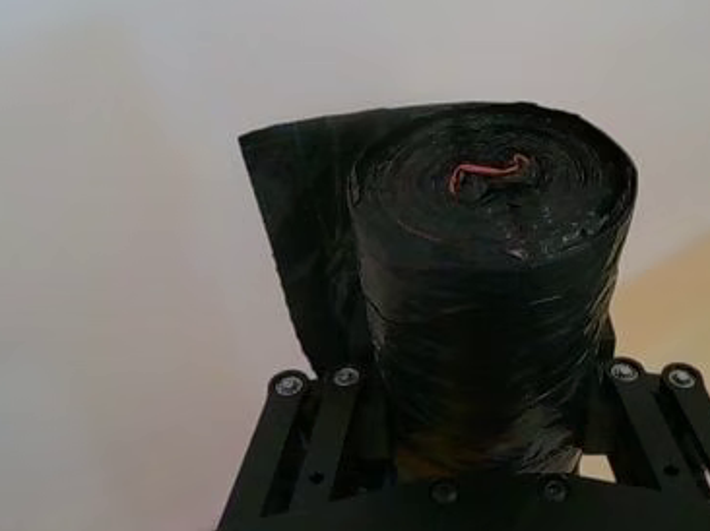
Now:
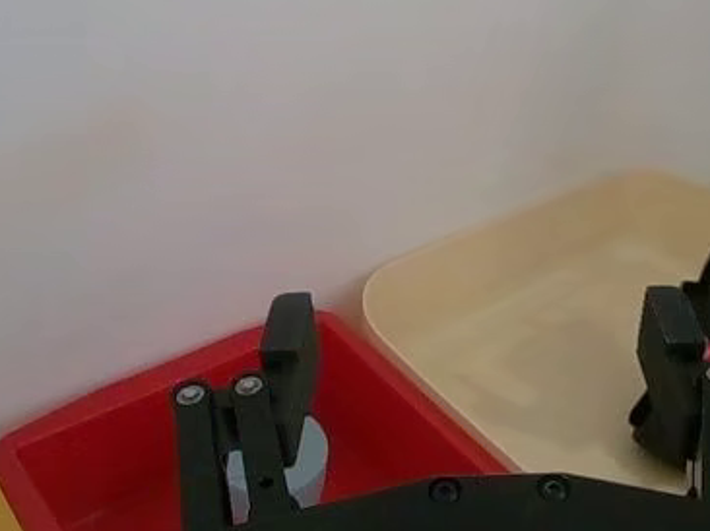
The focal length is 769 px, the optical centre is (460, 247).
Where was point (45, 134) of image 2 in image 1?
[172, 302]
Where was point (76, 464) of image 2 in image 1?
out of view
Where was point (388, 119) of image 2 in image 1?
hidden
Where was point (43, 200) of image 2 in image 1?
[176, 360]
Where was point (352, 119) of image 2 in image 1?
hidden
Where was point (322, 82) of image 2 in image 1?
hidden
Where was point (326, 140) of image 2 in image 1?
hidden
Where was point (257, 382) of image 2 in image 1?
on the gripper
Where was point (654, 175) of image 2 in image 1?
out of view
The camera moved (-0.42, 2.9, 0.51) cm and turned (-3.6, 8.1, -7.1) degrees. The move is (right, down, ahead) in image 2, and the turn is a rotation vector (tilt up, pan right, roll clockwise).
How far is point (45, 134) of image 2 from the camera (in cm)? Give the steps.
In image 1: (172, 302)
Lens distortion: small
Without the rotation = (172, 302) rotated by (3.6, -8.1, 7.1) degrees = (39, 210)
Disparity in y = 210 - 134 = 76 px
Pixels from centre = 210 - 247 = -37 px
Depth = (focal length * move down - pixels from centre * move ahead) / disparity = (769 * 2.9 - (-37) * 0.51) / 76 = (2230.1 - (-18.87)) / 76 = 2248.97 / 76 = 29.6 cm
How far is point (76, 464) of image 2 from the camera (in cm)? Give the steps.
In image 1: out of view, so can't triangulate
Depth by eye ~ 35.3 cm
